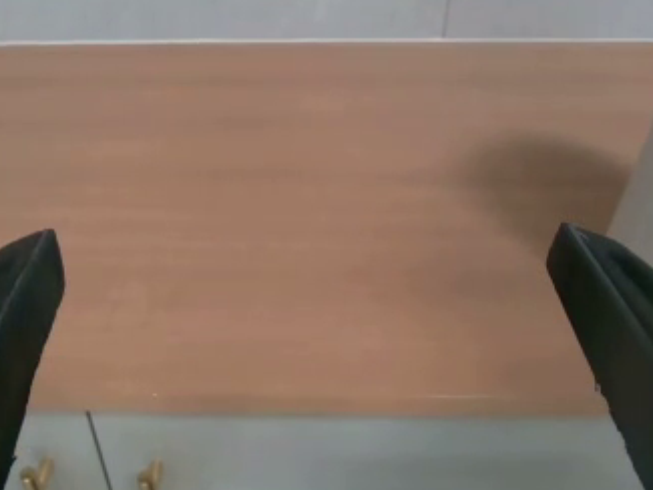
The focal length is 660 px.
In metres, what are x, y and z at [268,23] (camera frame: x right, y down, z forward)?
(-0.078, -0.291, 0.861)

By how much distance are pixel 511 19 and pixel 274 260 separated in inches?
22.35

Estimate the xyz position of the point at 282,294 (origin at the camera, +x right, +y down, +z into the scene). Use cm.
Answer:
(-3.3, 3.6, 47.1)

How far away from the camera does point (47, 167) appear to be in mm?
595

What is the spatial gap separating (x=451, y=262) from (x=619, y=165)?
241 millimetres

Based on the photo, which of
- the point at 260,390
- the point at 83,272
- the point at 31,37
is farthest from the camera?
the point at 31,37

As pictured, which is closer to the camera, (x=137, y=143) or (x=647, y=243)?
(x=647, y=243)

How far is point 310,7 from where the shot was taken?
85.4 centimetres

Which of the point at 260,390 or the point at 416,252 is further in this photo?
the point at 416,252

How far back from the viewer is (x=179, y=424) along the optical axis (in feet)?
1.302

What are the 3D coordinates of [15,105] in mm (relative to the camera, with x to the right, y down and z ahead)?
(-345, -155, 694)

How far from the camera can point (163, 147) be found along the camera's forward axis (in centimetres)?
63.5

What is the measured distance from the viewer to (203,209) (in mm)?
550

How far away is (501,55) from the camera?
0.863 meters

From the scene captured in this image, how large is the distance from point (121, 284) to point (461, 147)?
14.35 inches

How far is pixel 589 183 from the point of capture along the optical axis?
2.018 ft

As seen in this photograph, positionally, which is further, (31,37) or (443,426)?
(31,37)

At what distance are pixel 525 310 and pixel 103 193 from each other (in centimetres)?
36.1

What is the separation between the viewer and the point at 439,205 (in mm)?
573

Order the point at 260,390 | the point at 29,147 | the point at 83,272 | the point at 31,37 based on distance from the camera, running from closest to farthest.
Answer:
the point at 260,390
the point at 83,272
the point at 29,147
the point at 31,37

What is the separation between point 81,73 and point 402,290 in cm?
51.5

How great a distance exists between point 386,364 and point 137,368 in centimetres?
16.1

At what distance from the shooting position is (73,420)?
0.392 metres
